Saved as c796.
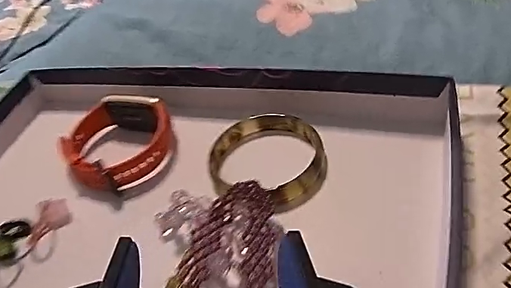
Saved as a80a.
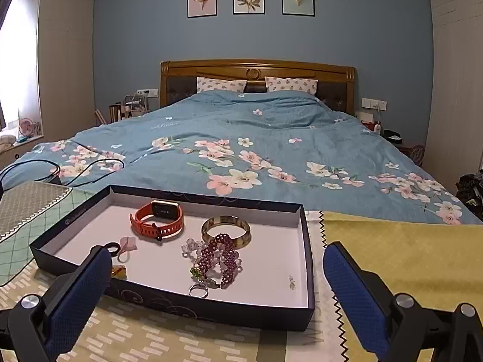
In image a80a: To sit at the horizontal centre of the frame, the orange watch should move right.
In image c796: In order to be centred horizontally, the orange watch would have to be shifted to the right.
